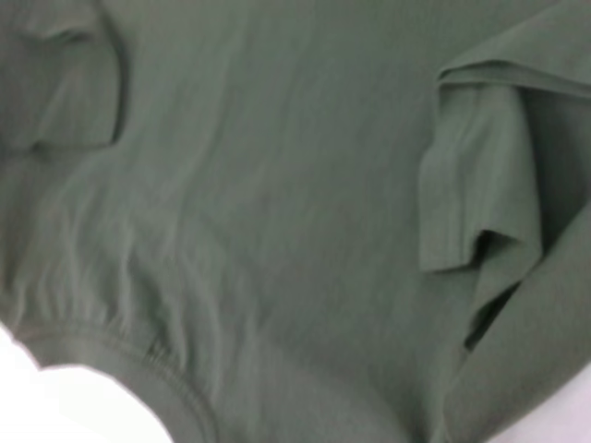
Query: what depth is the ribbed collar at (139, 354) at
In cm, please. Reply in plain English.
Result: I'd estimate 29.9cm.
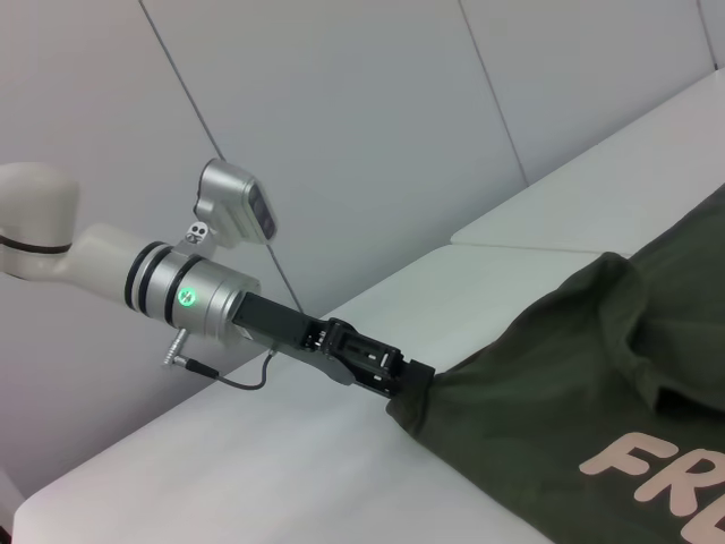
Query: what depth is the cloth at (590, 374) at
In cm, please. Reply in plain English.
Result: I'd estimate 47.9cm.
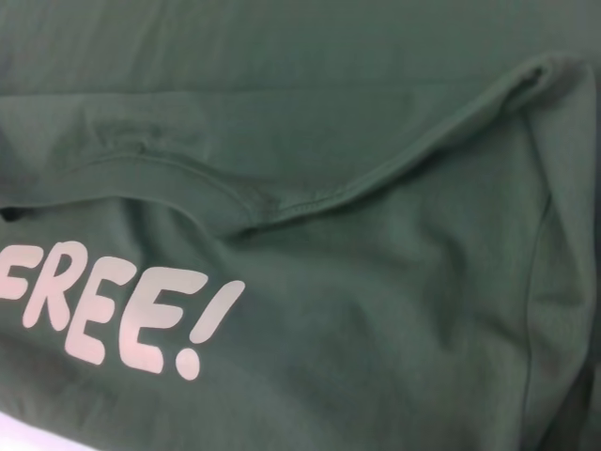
Query: what depth is the shirt at (329, 142) at
In cm, please. Reply in plain English.
Result: I'd estimate 27.7cm.
